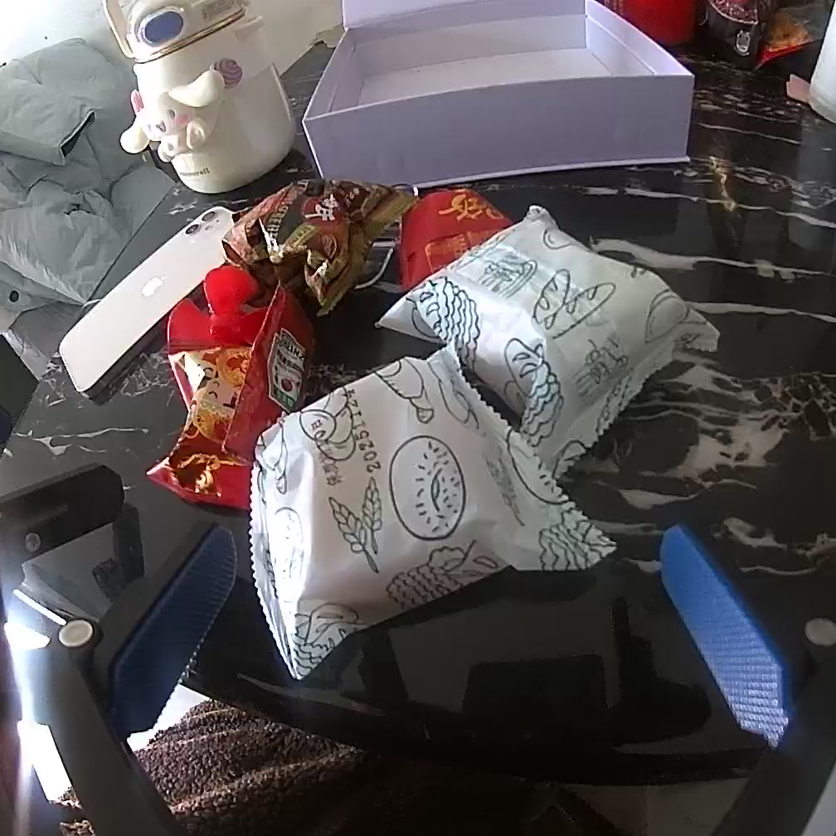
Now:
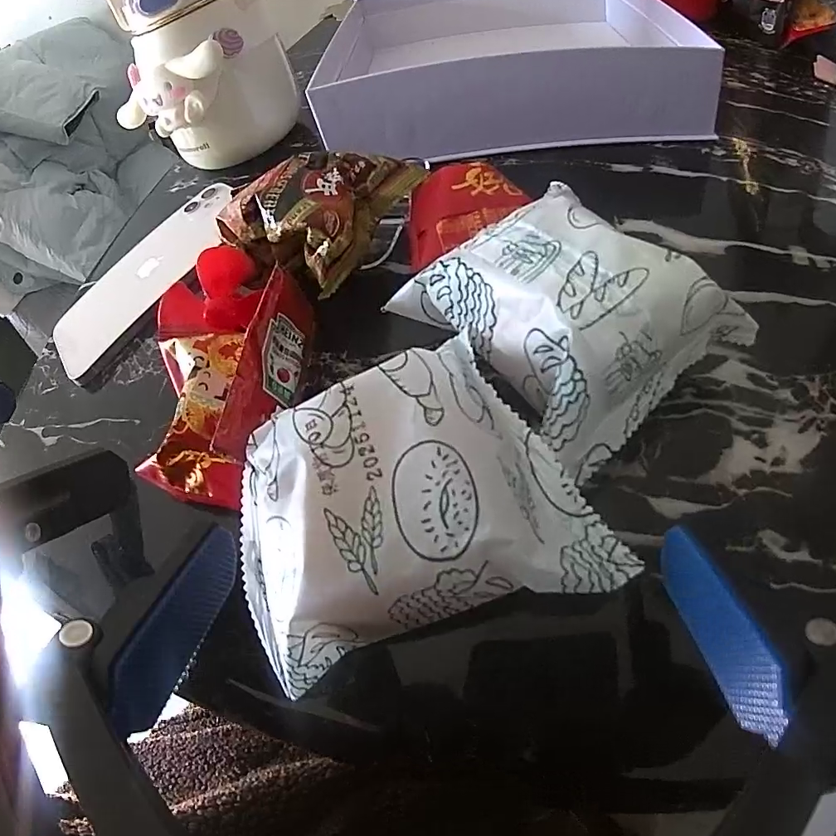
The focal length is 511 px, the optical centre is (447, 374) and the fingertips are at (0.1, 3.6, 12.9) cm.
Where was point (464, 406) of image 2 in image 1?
[451, 408]
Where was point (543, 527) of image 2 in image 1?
[523, 513]
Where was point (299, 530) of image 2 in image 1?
[306, 517]
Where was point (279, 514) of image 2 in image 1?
[287, 505]
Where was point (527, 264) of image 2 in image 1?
[506, 281]
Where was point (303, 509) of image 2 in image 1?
[310, 498]
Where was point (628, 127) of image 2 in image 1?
[604, 152]
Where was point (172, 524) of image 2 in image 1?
[173, 528]
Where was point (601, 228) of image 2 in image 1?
[574, 248]
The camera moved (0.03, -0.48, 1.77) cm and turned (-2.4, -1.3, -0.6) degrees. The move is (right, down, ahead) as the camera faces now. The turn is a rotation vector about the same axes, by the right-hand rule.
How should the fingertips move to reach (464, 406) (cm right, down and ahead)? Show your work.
In image 1: (451, 408)
Lens distortion: small
Without the rotation = (451, 408) rotated by (2.4, 1.3, 0.6) degrees = (462, 387)
Parallax in y = 387 - 406 = -19 px
Pixels from centre = 387 - 374 = 13 px
Depth = (focal length * move down - pixels from centre * move ahead) / parallax = (511 * (-0.48) - 13 * 1.77) / (-19) = (-245.28 - 23.01) / (-19) = -268.29 / (-19) = 14.1 cm
Right of the camera = (x - centre x) * depth / focal length = (464 - 447) * 14.1 / 511 = 0.5 cm
Down from the camera = (y - centre y) * depth / focal length = (406 - 374) * 14.1 / 511 = 0.9 cm
Offset = (right, down, depth) - fingertips = (0.5, 0.9, 14.1) - (0.1, 3.6, 12.9) = (0.4, -2.7, 1.2) cm
Between the fingers? no
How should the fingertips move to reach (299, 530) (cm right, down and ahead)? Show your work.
In image 1: (306, 517)
Lens distortion: small
Without the rotation = (306, 517) rotated by (2.4, 1.3, 0.6) degrees = (318, 492)
Parallax in y = 492 - 530 = -38 px
Pixels from centre = 492 - 374 = 118 px
Depth = (focal length * move down - pixels from centre * move ahead) / parallax = (511 * (-0.48) - 118 * 1.77) / (-38) = (-245.28 - 208.86) / (-38) = -454.14 / (-38) = 12.0 cm
Right of the camera ~ -3.7 cm
Down from the camera ~ 3.9 cm
Offset = (right, down, depth) - fingertips = (-3.7, 3.9, 12.0) - (0.1, 3.6, 12.9) = (-3.8, 0.3, -0.9) cm
Between the fingers? maybe
